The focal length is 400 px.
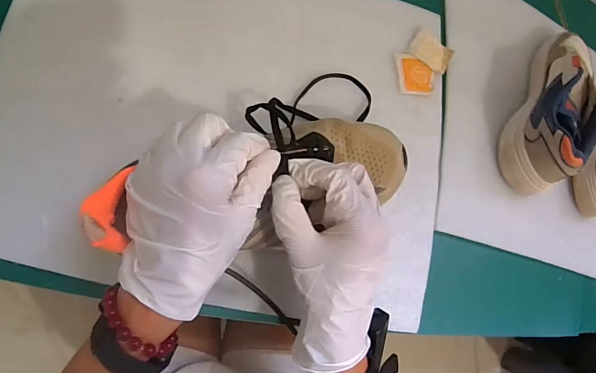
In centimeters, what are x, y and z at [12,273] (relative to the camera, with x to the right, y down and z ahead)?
(-28.6, 8.4, 32.1)

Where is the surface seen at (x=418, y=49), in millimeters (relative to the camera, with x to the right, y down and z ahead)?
(142, -157, 428)

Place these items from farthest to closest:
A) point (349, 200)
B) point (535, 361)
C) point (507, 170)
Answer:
point (535, 361) > point (507, 170) > point (349, 200)

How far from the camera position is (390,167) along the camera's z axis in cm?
33.1

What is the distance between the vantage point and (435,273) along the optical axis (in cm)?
40.1

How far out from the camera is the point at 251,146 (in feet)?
0.86

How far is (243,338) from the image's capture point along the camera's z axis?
0.57 m

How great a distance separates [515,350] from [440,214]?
97.1 cm

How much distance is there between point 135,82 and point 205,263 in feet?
0.75

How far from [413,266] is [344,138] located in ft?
0.52

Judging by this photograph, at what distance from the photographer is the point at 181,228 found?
22.5 cm

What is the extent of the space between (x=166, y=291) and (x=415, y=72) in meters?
0.35

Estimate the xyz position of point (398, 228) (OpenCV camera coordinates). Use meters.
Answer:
(0.104, 0.041, 0.399)

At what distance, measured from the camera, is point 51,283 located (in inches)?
13.18

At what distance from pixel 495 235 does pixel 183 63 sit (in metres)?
0.39

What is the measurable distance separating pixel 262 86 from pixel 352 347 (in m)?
0.26

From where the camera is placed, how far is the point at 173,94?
0.37 m

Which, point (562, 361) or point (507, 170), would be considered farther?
point (562, 361)

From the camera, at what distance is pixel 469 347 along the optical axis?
115.7 cm

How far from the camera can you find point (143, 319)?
9.15 inches

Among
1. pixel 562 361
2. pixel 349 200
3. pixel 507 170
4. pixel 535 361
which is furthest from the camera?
pixel 535 361

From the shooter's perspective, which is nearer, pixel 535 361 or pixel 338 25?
pixel 338 25

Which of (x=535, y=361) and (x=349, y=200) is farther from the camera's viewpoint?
(x=535, y=361)
